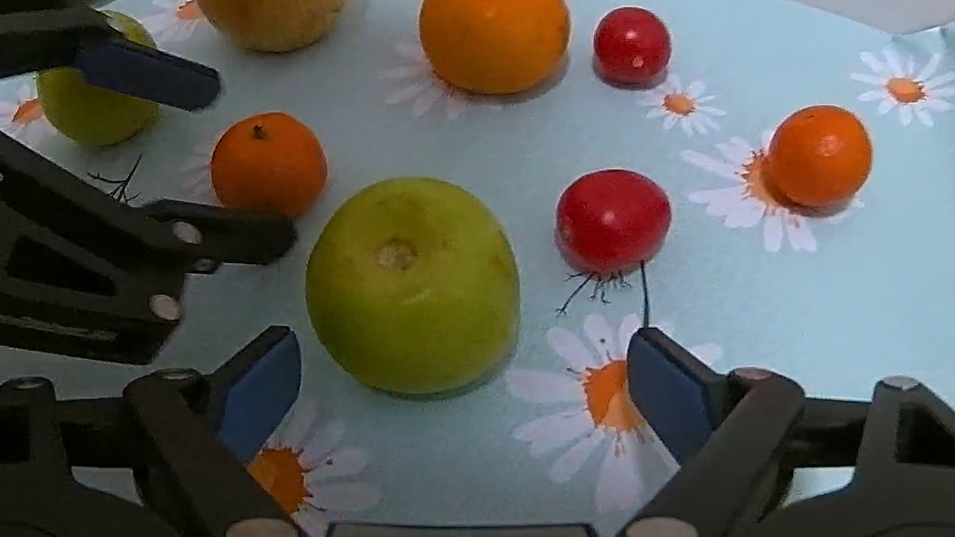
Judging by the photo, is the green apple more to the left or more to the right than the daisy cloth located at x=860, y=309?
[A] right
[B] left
B
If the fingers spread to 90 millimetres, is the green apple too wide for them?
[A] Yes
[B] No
B
